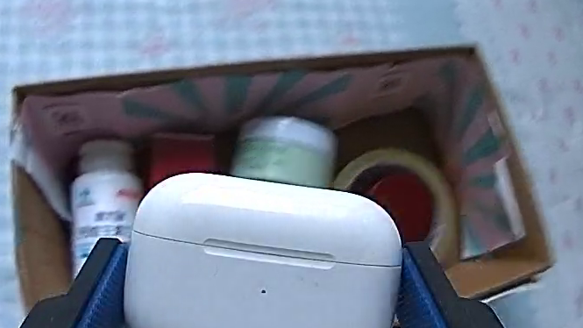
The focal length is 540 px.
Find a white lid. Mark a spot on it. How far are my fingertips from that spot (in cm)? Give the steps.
Where the fingertips would meet: at (262, 255), depth ≈ 13.1 cm
White lid: at (289, 130), depth ≈ 34.2 cm
Forward = object depth - fingertip depth = 34.2 - 13.1 = 21.1 cm
Right of the fingertips ≈ 1.7 cm
Down from the fingertips ≈ -2.5 cm
Distance = √(forward² + right² + down²) = √(21.1² + 1.7² + (-2.5)²) = 21.3 cm
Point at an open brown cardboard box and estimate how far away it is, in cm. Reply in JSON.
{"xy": [515, 253], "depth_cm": 32.6}
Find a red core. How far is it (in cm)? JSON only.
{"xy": [396, 188], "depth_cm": 36.4}
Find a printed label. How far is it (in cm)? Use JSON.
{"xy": [104, 196], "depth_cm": 32.1}
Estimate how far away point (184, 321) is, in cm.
10.7
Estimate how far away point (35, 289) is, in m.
0.256
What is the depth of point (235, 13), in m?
0.441
